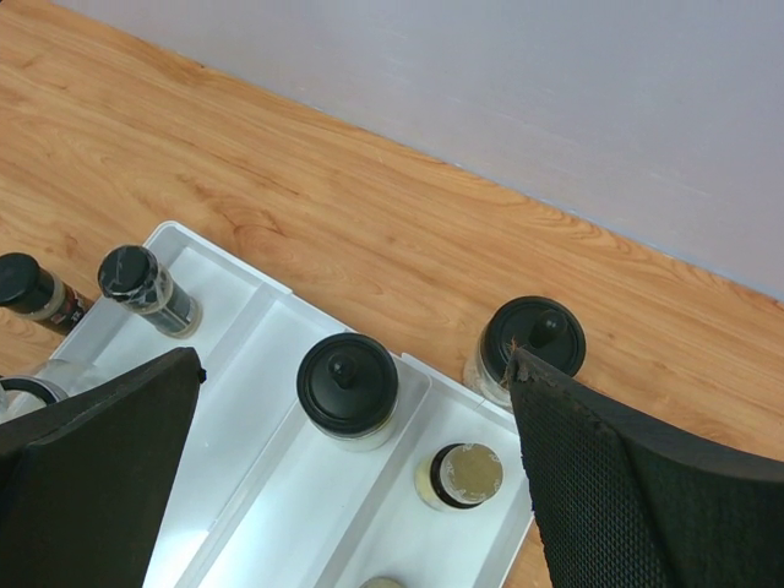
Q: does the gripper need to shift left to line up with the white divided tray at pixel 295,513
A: Yes.
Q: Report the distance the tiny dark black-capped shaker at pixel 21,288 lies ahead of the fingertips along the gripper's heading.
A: 0.153 m.
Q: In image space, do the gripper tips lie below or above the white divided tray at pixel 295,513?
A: Above.
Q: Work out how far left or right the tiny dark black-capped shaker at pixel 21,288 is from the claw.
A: Left 0.235 m.
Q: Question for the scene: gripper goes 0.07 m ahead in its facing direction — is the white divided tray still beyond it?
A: No.
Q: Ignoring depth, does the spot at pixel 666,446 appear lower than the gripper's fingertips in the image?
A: Yes.
